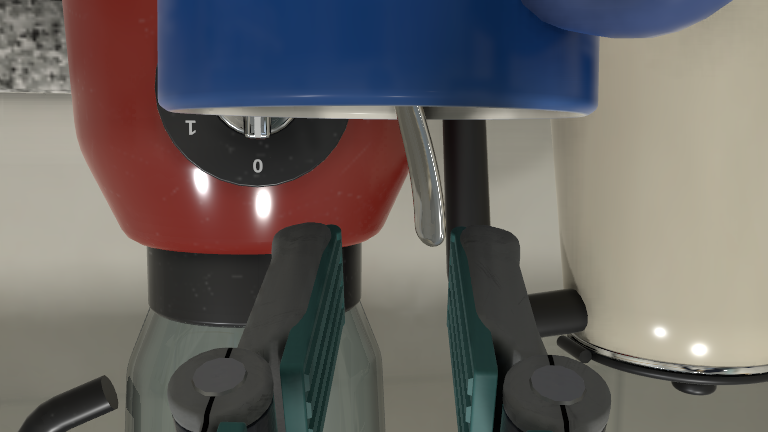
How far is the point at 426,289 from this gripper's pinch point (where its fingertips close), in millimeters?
495

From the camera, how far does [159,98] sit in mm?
118

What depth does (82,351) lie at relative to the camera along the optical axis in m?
0.578

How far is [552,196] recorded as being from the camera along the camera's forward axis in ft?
2.094

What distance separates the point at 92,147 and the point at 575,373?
24.2cm

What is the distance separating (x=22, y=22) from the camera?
0.524 metres

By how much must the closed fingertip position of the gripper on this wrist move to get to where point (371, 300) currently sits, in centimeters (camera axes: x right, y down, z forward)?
(-1.3, 5.5, 48.3)

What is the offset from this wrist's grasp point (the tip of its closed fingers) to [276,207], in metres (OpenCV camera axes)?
(-0.044, -0.023, 0.142)

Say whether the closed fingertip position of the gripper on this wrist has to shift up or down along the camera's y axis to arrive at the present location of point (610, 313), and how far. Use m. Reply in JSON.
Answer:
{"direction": "down", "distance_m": 0.030}

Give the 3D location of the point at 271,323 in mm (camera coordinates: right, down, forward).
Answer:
(-18, 17, 113)

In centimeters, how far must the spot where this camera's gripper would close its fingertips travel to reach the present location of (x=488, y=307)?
2.5

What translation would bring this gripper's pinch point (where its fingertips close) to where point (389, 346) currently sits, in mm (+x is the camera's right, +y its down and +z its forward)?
(3, 97, 491)

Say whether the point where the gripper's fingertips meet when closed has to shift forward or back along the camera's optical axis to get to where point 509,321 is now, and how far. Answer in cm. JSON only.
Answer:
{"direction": "back", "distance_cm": 2.2}

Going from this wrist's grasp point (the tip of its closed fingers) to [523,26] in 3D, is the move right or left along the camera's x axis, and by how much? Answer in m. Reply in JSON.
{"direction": "right", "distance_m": 0.018}

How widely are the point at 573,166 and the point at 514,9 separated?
276mm

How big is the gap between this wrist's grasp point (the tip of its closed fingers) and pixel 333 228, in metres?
0.022

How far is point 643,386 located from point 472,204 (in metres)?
0.421

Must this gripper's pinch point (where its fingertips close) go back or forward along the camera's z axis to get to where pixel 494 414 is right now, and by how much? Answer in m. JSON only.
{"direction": "back", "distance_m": 0.018}

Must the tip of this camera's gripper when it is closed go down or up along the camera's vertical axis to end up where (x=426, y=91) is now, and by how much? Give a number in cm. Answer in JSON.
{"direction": "up", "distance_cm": 3.6}

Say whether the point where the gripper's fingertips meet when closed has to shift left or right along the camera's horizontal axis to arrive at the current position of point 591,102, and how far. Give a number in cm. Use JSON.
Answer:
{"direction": "right", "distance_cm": 3.2}
